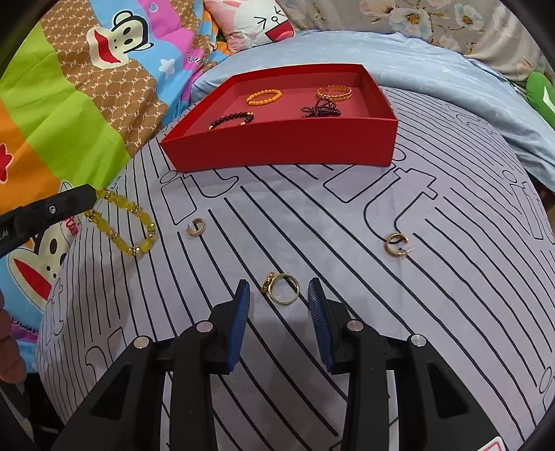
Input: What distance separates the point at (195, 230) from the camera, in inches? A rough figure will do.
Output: The point at (195, 230) sits about 7 in away.
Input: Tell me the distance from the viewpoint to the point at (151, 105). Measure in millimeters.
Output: The depth is 346 mm.
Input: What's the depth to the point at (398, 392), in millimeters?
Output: Somewhere near 56 mm.
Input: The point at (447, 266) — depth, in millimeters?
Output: 117 mm, roughly.
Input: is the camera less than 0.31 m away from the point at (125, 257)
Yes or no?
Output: Yes.
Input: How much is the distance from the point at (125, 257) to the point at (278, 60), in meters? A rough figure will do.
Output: Estimated: 0.51 m.
